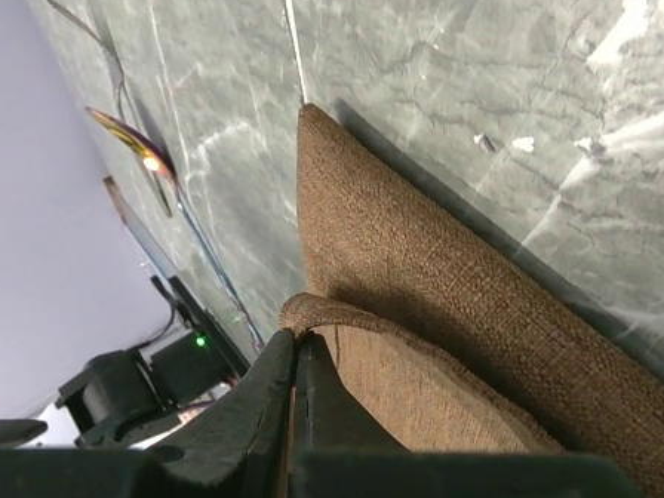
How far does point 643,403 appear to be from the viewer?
102 millimetres

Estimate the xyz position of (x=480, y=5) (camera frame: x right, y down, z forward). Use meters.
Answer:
(0.026, -0.042, 0.102)

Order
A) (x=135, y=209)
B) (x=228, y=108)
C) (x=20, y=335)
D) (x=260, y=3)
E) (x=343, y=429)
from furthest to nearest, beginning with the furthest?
(x=20, y=335)
(x=135, y=209)
(x=228, y=108)
(x=260, y=3)
(x=343, y=429)

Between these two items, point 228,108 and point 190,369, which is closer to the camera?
point 228,108

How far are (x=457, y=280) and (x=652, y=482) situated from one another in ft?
0.169

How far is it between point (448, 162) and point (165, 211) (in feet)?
1.256

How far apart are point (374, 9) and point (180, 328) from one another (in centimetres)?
53.8

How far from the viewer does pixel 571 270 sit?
4.52 inches

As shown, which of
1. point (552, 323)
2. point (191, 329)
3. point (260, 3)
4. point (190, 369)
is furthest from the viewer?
point (191, 329)

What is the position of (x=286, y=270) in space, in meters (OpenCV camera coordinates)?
(-0.022, 0.010, 0.279)

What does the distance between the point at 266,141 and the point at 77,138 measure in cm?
55.7

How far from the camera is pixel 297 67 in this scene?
6.64 inches

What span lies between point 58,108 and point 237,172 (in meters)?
0.490

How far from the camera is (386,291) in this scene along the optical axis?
0.150 m

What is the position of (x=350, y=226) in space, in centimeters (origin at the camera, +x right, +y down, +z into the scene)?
(0.5, -0.6, 15.0)

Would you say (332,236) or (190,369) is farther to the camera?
(190,369)

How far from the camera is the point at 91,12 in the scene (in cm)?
35.2

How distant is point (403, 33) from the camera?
0.402 ft

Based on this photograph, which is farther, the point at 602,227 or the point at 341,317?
the point at 341,317

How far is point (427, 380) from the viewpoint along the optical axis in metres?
0.138

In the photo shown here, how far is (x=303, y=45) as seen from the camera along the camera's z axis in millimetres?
159

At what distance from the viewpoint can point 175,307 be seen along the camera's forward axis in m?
0.629

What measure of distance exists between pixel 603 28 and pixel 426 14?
38 mm
